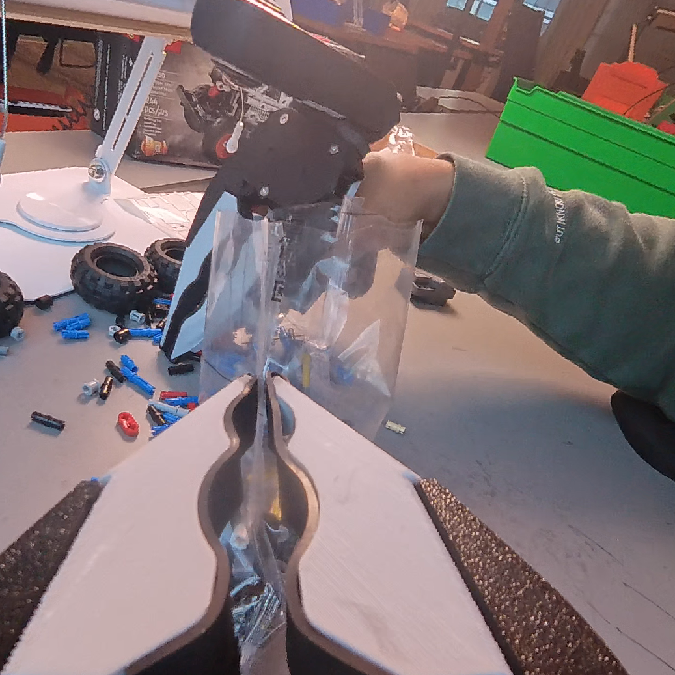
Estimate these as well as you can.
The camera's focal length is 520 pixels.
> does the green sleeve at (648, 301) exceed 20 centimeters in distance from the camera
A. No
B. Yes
B. Yes
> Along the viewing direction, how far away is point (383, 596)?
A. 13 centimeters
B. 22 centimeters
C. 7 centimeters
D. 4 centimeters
C. 7 centimeters
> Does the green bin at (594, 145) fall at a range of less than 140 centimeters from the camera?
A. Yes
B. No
A. Yes
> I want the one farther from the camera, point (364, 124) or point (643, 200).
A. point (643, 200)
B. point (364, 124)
A. point (643, 200)
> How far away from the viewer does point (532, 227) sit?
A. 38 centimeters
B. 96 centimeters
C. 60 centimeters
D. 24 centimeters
A. 38 centimeters
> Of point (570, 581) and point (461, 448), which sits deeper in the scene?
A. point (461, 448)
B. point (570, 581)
A. point (461, 448)
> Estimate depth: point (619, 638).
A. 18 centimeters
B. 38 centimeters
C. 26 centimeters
C. 26 centimeters
